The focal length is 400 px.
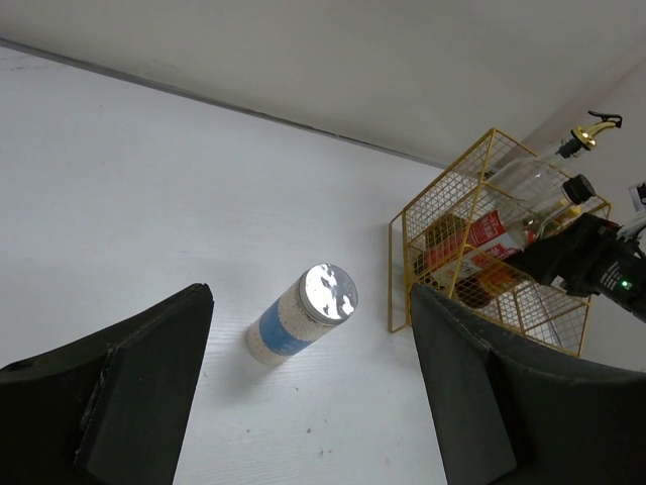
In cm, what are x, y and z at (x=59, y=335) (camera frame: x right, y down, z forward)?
(-24.8, 8.1, 36.3)

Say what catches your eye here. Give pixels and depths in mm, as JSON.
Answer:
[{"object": "silver-lidded blue-labelled bottle", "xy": [300, 316], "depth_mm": 360}]

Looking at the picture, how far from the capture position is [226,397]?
1.348 feet

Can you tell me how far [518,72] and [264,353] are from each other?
0.68 meters

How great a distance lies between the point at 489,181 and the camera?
543mm

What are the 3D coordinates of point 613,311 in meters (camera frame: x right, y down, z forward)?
(0.565, 0.125, 0.768)

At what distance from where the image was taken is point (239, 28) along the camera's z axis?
55.1 cm

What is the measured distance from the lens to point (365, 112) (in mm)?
738

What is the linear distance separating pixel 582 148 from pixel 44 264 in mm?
613

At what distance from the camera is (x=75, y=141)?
18.47 inches

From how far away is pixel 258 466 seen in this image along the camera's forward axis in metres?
0.39

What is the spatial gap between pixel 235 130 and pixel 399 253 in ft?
1.08

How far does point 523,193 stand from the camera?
1.647 feet

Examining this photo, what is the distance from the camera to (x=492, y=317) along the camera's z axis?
694mm

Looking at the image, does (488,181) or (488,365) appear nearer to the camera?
(488,365)

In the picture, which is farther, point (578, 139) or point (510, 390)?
point (578, 139)

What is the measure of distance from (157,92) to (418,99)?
45.3 cm

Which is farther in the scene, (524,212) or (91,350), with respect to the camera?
(524,212)
